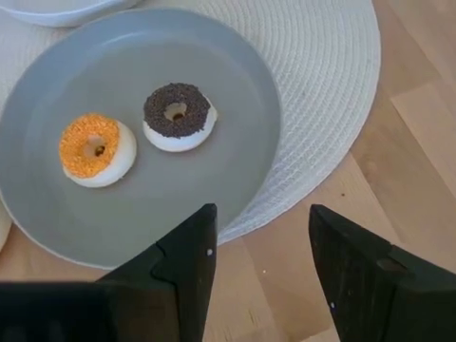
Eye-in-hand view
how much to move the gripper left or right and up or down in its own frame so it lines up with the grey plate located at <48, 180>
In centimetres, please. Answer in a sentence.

The in-plane displacement from the gripper axis to the grey plate located at <48, 180> amounts to 14.4 cm to the left and 2.6 cm down.

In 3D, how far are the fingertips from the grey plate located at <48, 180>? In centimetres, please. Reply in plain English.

Straight-line range from the fingertips to the grey plate located at <48, 180>: 17.7 cm.

